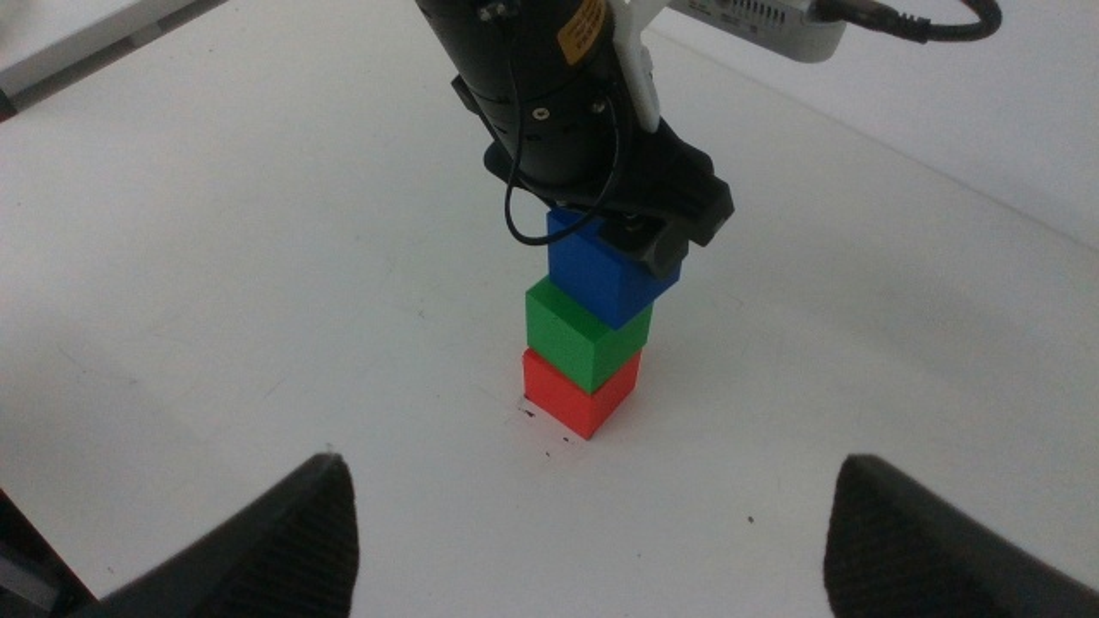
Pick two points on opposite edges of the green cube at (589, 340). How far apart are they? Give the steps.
Physical size: about 6.2 cm
Opposite edges: (527, 324), (635, 353)
Size in the image = sqrt((635 - 527)^2 + (353 - 324)^2) = 112 px
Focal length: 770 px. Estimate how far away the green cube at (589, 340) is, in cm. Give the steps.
Depth = focal length * physical size / size in the image = 770 * 6.2 / 112 = 42.6 cm
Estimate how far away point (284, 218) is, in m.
0.566
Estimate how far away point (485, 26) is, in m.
0.237
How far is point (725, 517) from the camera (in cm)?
44.6
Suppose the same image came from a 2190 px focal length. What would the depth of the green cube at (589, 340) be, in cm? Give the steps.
Depth = focal length * physical size / size in the image = 2190 * 6.2 / 112 = 121.2 cm
